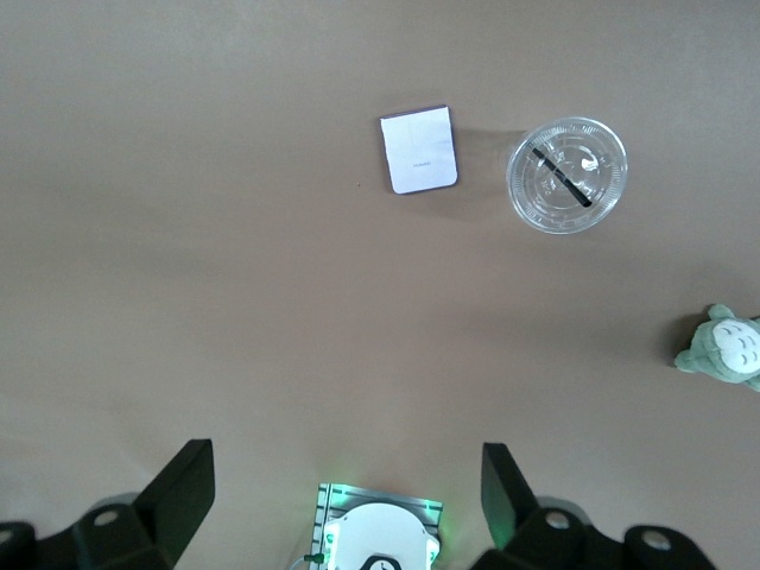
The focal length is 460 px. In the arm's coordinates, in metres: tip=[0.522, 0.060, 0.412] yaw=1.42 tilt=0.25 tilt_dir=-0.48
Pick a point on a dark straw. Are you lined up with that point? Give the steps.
Dark straw: pixel (564, 178)
Spot straight below the gripper: (397, 218)
Error right in the picture ≈ 0.147 m
Error up in the picture ≈ 0.065 m
Picture right, in the arm's axes = (cos(yaw), sin(yaw)) = (cos(1.42), sin(1.42)) = (0.150, 0.989)
Picture up, in the arm's axes = (-sin(yaw), cos(yaw)) = (-0.989, 0.150)
Move = error right × picture right + error up × picture up = 0.147 × (0.150, 0.989) + 0.065 × (-0.989, 0.150) = (-0.042, 0.155) m
Goal = tip + move = (0.522, 0.060) + (-0.042, 0.155) = (0.480, 0.215) m
Distance to move = √((-0.042)² + 0.155²) = 0.161 m
Lined up (within 0.02 m)? 0.161 ≥ 0.02, so no
